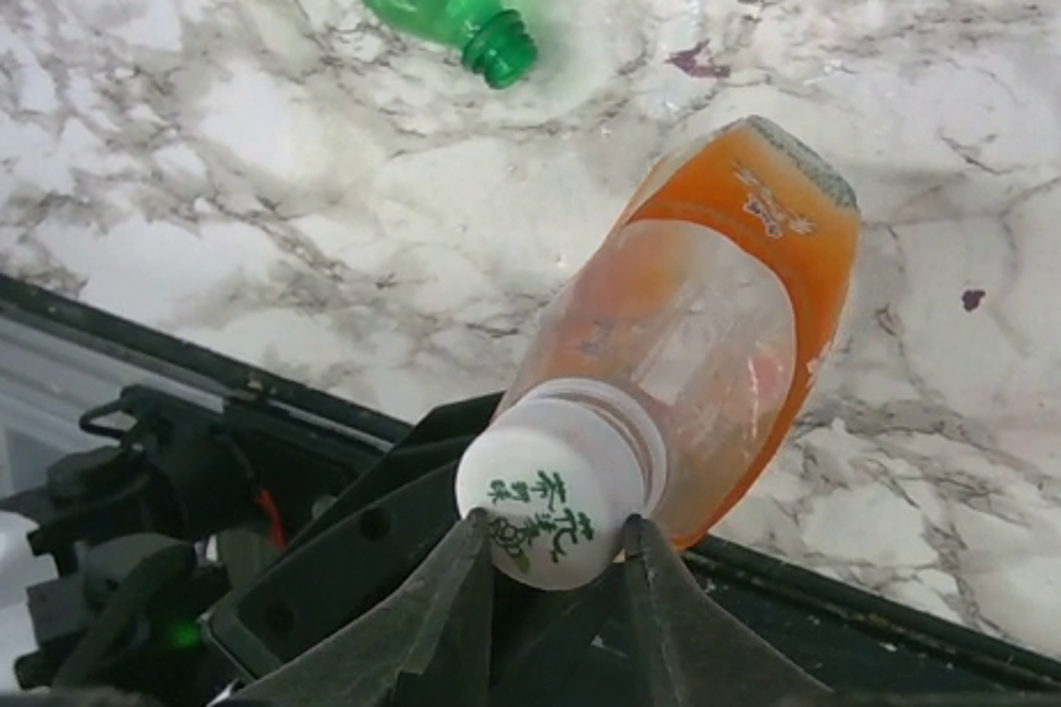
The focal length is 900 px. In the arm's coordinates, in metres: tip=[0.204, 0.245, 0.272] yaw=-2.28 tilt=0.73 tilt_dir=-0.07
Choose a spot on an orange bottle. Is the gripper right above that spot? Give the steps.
Orange bottle: pixel (667, 377)
Where the gripper would land: (564, 542)
Gap right in the picture ≈ 0.001 m
Gap up in the picture ≈ 0.018 m
Picture right, in the arm's axes = (cos(yaw), sin(yaw)) = (cos(-2.28), sin(-2.28)) = (-0.651, -0.759)
Picture up, in the arm's axes = (-sin(yaw), cos(yaw)) = (0.759, -0.651)
Move = gap right · picture right + gap up · picture up = 0.001 · (-0.651, -0.759) + 0.018 · (0.759, -0.651) = (0.013, -0.012) m
Goal = tip + move = (0.204, 0.245) + (0.013, -0.012) = (0.217, 0.233) m
Length of the move = √(0.013² + (-0.012)²) = 0.018 m
Lined up (within 0.02 m)? 0.018 < 0.02, so yes
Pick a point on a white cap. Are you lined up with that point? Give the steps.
White cap: pixel (570, 462)
Where the gripper would land: (564, 542)
Gap right in the picture ≈ 0.002 m
Gap up in the picture ≈ 0.014 m
Picture right, in the arm's axes = (cos(yaw), sin(yaw)) = (cos(-2.28), sin(-2.28)) = (-0.651, -0.759)
Picture up, in the arm's axes = (-sin(yaw), cos(yaw)) = (0.759, -0.651)
Move = gap right · picture right + gap up · picture up = 0.002 · (-0.651, -0.759) + 0.014 · (0.759, -0.651) = (0.009, -0.011) m
Goal = tip + move = (0.204, 0.245) + (0.009, -0.011) = (0.213, 0.234) m
Length of the move = √(0.009² + (-0.011)²) = 0.014 m
Lined up (within 0.02 m)? 0.014 < 0.02, so yes
